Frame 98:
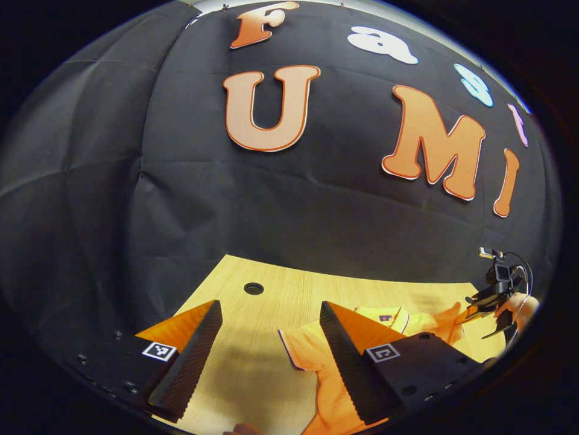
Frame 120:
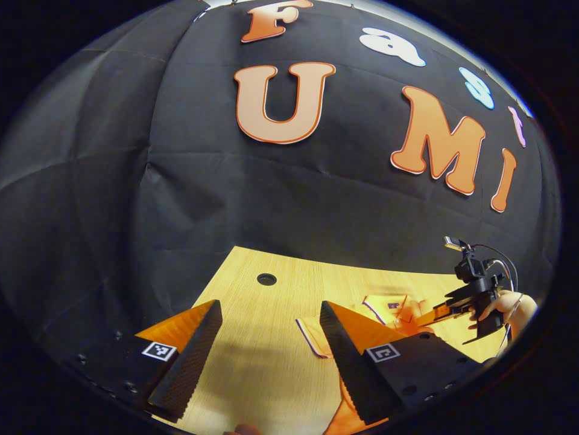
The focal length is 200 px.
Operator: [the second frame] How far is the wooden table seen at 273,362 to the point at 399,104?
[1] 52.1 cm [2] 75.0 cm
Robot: [2] 75.0 cm
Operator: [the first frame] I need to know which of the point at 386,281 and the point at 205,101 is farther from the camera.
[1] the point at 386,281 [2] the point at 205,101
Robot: [1] the point at 386,281
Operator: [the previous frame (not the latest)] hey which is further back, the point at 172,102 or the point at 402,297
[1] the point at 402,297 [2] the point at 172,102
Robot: [1] the point at 402,297
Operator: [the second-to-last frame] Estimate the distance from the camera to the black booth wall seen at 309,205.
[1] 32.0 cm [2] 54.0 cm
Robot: [2] 54.0 cm
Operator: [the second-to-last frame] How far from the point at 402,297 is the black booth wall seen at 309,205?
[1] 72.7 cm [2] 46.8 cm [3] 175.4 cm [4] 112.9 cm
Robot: [2] 46.8 cm
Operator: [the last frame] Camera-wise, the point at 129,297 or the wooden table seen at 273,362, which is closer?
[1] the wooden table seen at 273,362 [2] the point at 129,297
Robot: [1] the wooden table seen at 273,362
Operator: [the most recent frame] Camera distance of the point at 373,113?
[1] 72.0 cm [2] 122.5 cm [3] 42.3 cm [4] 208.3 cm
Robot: [3] 42.3 cm
